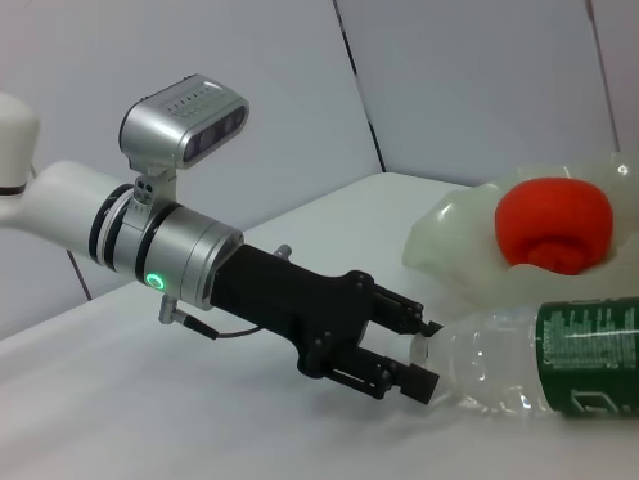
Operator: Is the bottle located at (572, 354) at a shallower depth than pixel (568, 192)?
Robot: Yes.
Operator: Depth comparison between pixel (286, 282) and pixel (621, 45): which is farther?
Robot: Pixel (621, 45).
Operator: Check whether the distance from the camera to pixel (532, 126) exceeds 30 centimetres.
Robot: Yes.
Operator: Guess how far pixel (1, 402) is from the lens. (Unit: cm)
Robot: 70.3 centimetres.
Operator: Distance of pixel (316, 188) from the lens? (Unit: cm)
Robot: 100.8 centimetres.
